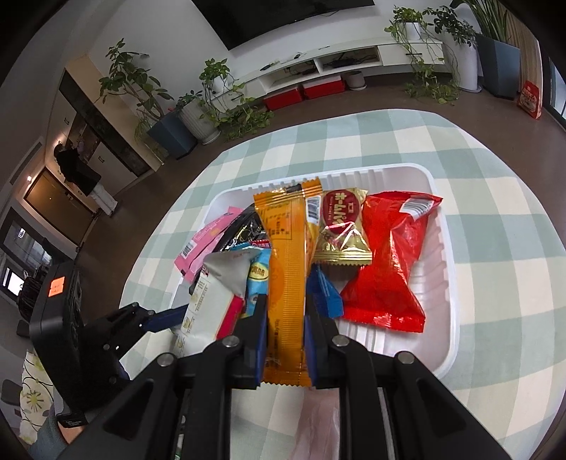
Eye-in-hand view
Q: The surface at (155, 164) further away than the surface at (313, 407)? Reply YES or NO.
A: YES
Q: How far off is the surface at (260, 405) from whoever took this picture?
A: 14.9 centimetres
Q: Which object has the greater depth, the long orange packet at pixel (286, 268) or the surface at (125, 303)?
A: The surface at (125, 303)
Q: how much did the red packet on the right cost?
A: Can't tell from the photo.
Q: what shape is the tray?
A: It's a rectangle with rounded corners.
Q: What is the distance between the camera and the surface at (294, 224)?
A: 11.0 centimetres
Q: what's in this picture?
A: A wrist or gripper camera view of a white tray full of colourful snack packets on a checked tablecloth, with a TV, plants and a person in the room behind.
